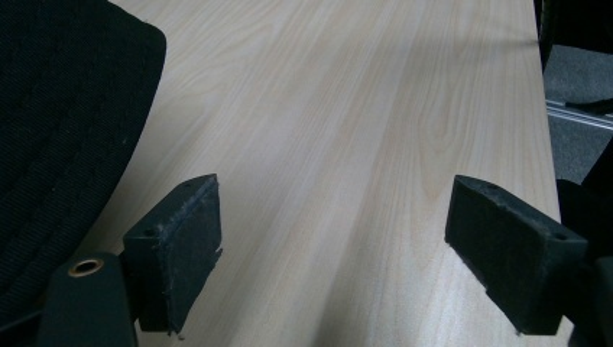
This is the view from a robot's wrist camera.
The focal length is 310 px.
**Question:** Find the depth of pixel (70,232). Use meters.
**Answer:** 0.088 m.

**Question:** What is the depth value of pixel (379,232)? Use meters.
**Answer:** 0.168 m.

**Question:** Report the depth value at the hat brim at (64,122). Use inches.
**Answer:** 3.5 in.

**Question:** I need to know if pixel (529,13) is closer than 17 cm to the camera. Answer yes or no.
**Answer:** No.

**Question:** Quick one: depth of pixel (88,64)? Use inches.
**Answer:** 3.8 in.

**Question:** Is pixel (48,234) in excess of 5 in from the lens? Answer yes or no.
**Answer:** No.

